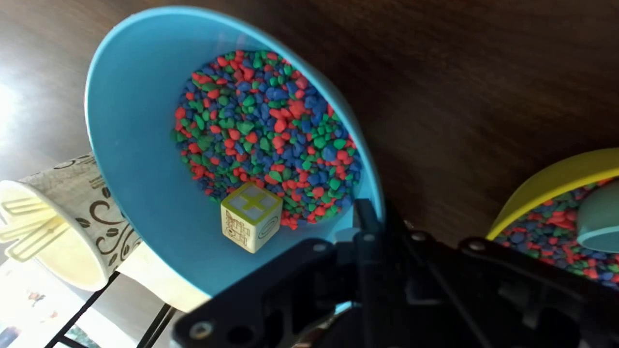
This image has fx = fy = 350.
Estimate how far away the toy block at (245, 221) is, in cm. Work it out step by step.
Real size ≈ 4.3 cm
Endpoints: (233, 241), (266, 191)
Apparent size = √((266 − 233)² + (241 − 191)²) = 60 px
Distance = focal length × real size ÷ apparent size = 350 × 4.3 ÷ 60 = 25.1 cm
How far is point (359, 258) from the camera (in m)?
0.112
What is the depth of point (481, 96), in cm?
22.1
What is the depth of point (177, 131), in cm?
25.2
